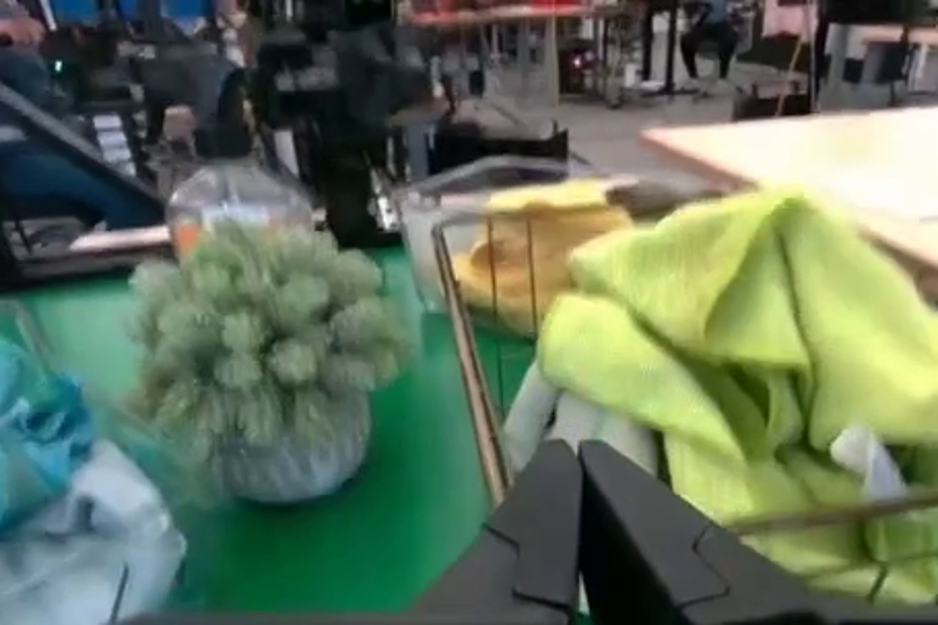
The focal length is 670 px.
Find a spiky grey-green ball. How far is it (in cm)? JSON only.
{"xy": [266, 322], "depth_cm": 31.5}
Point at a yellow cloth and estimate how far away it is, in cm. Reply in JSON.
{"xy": [743, 329], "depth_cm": 25.2}
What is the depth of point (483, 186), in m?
0.62
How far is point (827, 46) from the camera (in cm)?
421.1
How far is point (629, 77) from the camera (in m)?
5.70
